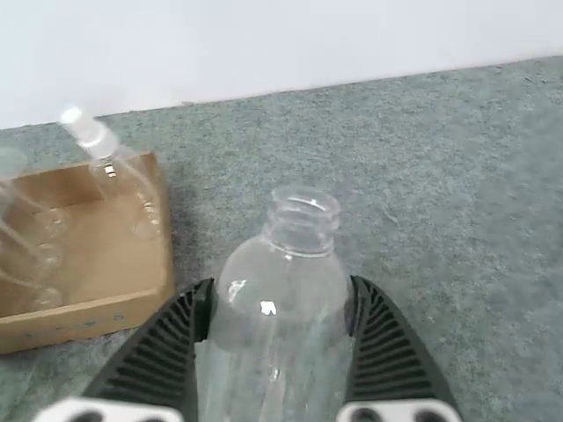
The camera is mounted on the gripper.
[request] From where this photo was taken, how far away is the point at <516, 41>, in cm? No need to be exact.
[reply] 53 cm
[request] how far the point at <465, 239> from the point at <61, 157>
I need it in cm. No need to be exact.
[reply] 44 cm
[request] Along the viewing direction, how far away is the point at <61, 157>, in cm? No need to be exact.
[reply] 46 cm
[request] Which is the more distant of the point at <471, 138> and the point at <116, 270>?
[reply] the point at <471, 138>
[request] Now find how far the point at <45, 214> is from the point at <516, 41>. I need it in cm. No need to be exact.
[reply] 61 cm
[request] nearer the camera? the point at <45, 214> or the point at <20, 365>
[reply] the point at <20, 365>
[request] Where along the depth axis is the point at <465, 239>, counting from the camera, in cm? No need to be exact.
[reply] 37 cm
